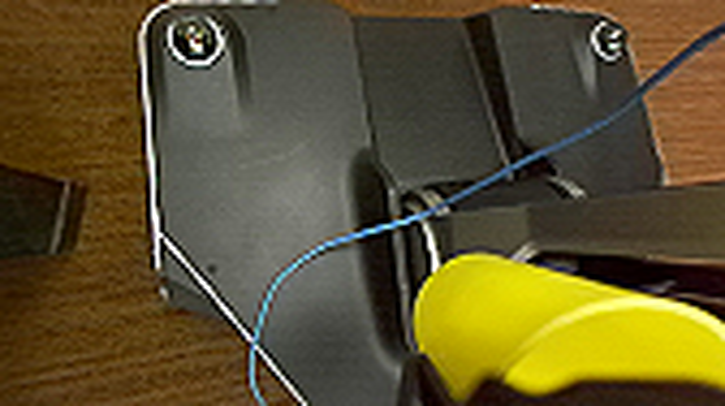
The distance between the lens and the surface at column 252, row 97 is 41.3 cm.
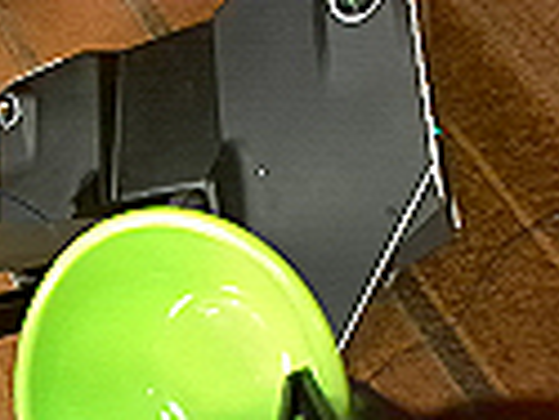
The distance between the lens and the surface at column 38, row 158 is 57.7 cm.
